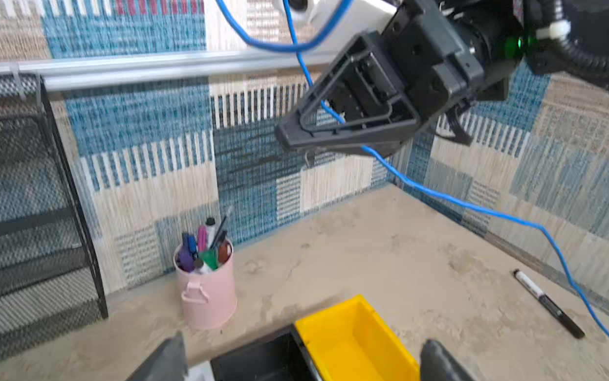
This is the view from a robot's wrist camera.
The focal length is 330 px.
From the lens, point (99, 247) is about 58.3 centimeters away.
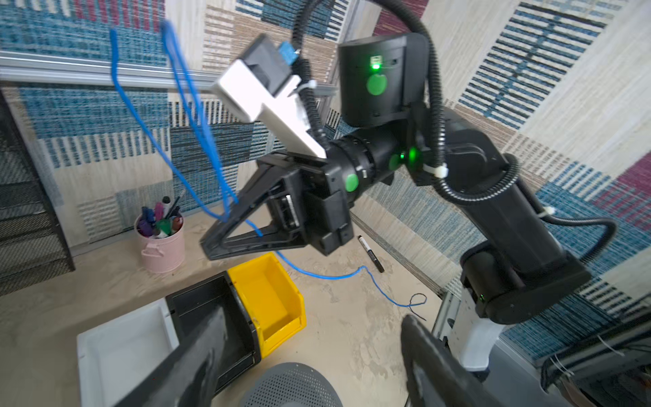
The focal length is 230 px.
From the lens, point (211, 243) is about 17.0 centimeters away.
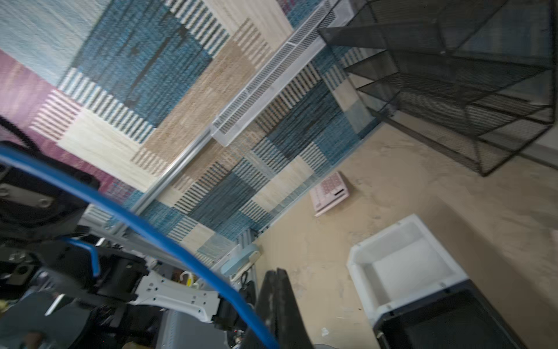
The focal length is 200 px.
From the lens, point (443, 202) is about 43.1 centimeters away.
